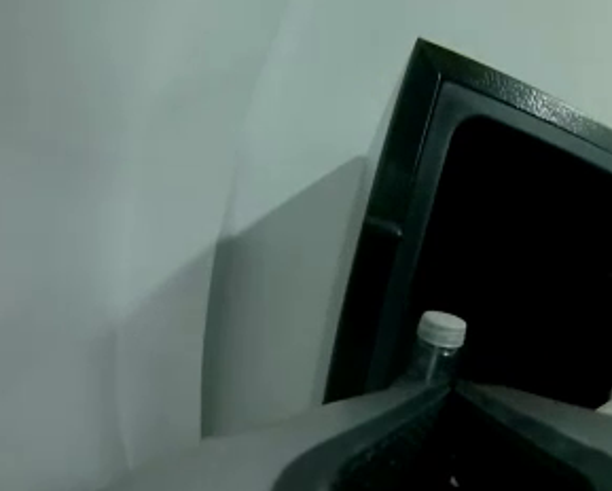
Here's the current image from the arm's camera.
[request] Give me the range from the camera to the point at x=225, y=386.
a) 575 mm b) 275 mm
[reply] a) 575 mm
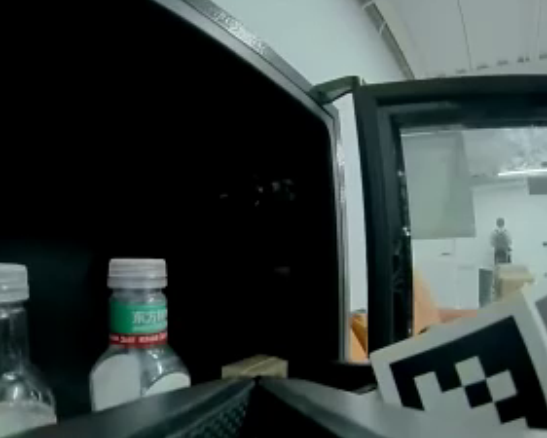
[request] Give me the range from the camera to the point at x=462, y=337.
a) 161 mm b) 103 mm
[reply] b) 103 mm
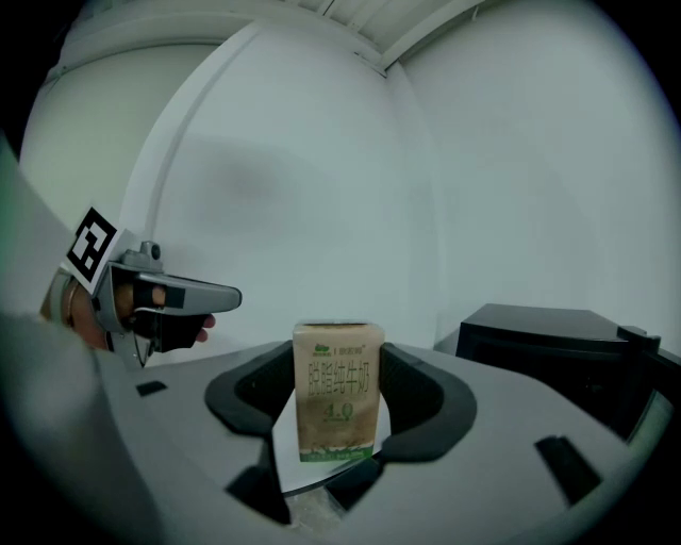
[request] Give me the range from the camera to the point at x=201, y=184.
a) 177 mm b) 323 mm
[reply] b) 323 mm
